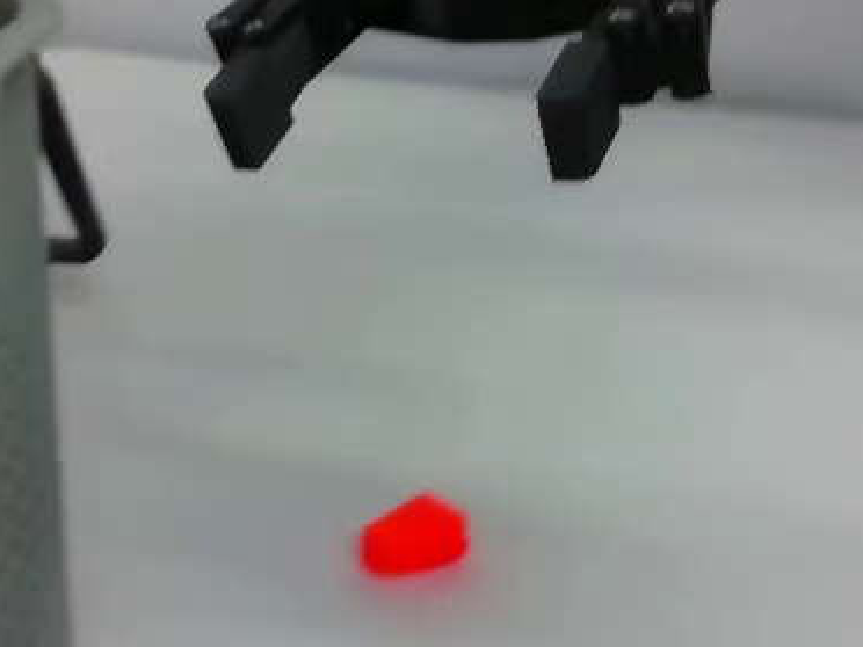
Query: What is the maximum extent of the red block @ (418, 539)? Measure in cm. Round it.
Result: 4 centimetres
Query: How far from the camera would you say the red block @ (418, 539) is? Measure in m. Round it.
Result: 0.45 metres
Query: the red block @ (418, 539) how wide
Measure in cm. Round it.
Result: 2 centimetres
